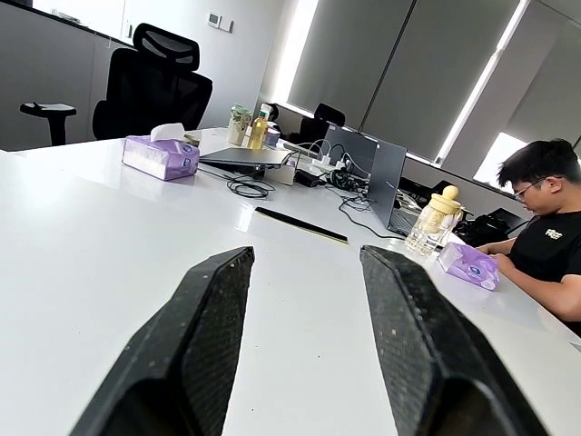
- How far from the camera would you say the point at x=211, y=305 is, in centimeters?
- 6.4 centimeters
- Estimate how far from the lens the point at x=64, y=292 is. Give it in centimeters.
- 24.6 centimeters
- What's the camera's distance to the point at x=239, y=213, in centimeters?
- 54.5 centimeters
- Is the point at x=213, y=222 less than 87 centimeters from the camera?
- yes
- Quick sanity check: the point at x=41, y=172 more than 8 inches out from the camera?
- yes
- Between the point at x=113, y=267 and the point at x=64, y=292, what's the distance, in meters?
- 0.051 meters
